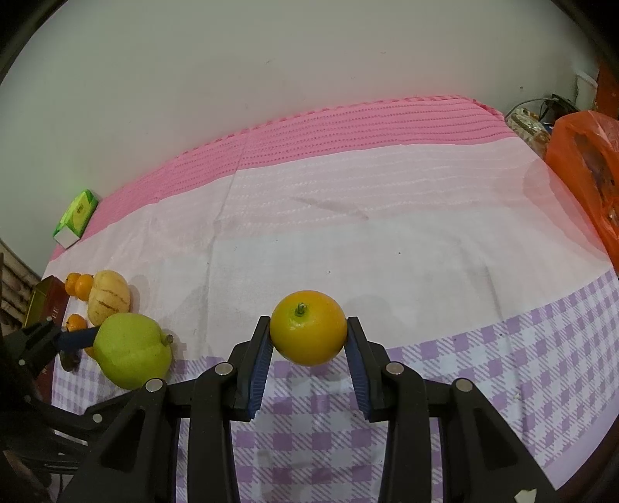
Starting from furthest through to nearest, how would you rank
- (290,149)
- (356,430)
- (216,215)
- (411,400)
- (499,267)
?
(290,149), (216,215), (499,267), (356,430), (411,400)

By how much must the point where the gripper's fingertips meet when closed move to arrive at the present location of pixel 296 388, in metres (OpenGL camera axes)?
(-0.008, -0.048, -0.016)

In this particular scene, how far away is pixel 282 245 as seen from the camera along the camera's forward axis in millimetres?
215

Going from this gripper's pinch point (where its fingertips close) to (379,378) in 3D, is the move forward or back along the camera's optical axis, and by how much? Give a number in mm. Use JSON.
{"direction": "back", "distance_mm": 57}

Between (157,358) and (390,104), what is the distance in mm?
471

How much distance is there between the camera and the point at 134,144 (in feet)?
1.169

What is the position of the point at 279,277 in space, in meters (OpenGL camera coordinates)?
(-0.023, -0.012, -0.196)

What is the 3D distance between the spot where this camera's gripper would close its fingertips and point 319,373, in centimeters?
4.3

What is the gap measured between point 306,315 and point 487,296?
150 millimetres

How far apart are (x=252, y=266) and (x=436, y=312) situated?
157 millimetres

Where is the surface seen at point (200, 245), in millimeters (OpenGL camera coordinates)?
(-115, 18, -239)

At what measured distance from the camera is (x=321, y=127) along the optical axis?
33.0cm

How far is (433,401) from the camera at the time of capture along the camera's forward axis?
6.1 cm

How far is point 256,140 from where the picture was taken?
349 millimetres

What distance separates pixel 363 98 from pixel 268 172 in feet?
0.792

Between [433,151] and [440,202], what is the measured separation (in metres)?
0.104

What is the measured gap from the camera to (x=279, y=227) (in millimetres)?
228

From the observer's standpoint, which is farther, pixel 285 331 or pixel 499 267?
pixel 499 267

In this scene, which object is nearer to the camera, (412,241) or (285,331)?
(285,331)

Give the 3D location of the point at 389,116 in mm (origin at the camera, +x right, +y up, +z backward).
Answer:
(131, 235, -315)

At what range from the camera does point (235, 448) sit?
12.3cm

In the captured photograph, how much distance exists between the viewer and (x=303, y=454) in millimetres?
117

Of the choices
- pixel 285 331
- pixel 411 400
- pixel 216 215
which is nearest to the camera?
pixel 411 400

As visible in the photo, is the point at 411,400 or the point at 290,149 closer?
the point at 411,400

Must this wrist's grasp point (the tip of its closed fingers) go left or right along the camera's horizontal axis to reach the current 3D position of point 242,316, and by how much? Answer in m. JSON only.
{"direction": "left", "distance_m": 0.053}

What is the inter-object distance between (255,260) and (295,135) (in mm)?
229

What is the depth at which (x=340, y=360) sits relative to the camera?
0.150 metres
